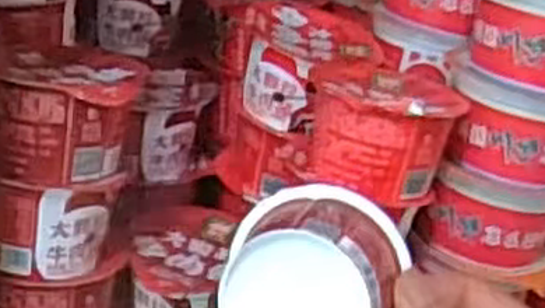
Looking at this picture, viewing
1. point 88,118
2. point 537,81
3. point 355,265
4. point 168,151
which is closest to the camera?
point 355,265

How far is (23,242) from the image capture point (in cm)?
40.4

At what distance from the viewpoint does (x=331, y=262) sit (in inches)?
13.83

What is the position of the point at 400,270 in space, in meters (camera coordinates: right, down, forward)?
(0.046, 0.042, 0.381)

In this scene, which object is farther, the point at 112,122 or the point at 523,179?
the point at 523,179

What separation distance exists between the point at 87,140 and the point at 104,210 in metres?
0.033

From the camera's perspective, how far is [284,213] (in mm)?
381

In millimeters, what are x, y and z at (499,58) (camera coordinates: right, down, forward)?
(98, -42, 459)

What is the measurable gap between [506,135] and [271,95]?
110 millimetres

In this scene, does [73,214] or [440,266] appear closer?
[73,214]

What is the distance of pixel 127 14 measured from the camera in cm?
55.6

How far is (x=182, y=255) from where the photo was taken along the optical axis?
46.1cm

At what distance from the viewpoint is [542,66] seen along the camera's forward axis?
1.468 feet

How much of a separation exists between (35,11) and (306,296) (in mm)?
200

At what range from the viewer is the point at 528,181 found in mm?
474

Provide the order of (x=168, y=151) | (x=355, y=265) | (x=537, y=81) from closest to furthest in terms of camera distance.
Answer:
1. (x=355, y=265)
2. (x=537, y=81)
3. (x=168, y=151)

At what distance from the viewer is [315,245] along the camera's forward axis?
0.353m

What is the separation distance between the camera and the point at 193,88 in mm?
530

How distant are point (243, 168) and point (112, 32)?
0.109 metres

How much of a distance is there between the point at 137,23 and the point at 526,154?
218 mm

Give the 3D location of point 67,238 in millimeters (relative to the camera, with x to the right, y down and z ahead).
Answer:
(-80, 33, 410)

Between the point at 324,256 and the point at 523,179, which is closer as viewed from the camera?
the point at 324,256
